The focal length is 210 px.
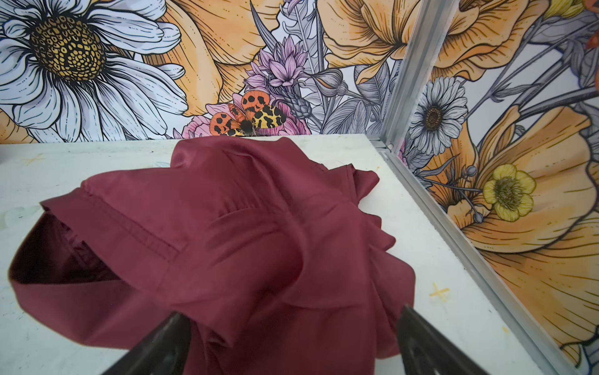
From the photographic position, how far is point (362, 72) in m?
0.395

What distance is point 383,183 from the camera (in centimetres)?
32.7

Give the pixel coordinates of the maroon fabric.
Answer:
(243, 243)

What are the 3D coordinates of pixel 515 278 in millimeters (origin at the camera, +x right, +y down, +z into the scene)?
(274, 92, 258)

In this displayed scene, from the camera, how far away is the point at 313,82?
39.5 cm

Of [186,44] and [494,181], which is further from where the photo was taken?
[186,44]

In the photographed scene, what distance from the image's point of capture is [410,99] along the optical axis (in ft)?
1.332

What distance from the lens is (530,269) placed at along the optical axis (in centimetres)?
24.2

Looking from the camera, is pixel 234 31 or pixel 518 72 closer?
pixel 518 72

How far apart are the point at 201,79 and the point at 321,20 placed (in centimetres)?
22.3

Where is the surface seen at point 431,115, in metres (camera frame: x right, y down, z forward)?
(0.247, -0.138, 0.375)

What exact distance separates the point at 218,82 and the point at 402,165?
396 mm

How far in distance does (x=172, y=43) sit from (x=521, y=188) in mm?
517

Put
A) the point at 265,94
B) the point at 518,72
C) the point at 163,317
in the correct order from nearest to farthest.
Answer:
1. the point at 163,317
2. the point at 518,72
3. the point at 265,94

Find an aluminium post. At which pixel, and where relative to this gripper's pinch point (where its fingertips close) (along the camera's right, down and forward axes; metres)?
(418, 65), offset (0.224, -0.272, 0.279)

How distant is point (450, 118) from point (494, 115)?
0.067 m

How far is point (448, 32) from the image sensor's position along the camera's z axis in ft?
1.084

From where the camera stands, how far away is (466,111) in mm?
309

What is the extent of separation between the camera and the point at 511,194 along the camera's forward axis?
258mm
